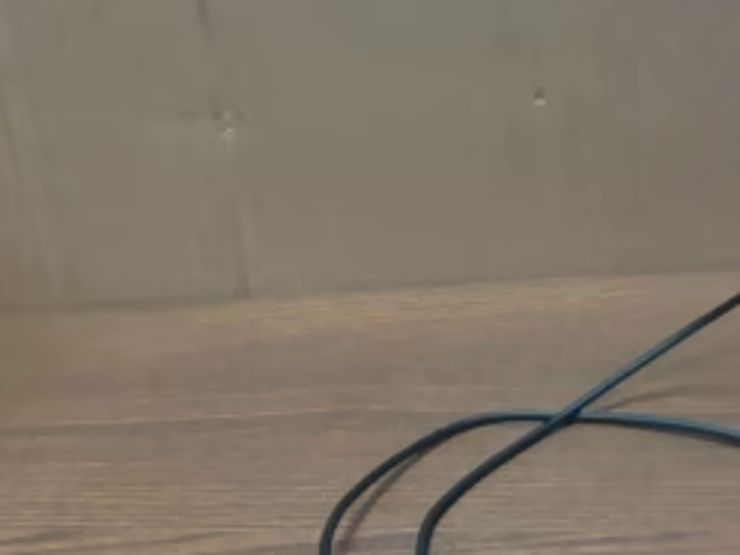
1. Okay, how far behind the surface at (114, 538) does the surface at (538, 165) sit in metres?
about 0.188 metres
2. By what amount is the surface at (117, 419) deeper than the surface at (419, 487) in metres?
about 0.086 metres
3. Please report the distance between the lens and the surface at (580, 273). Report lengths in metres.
about 0.631 metres
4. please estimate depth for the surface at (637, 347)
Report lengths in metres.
about 0.535 metres
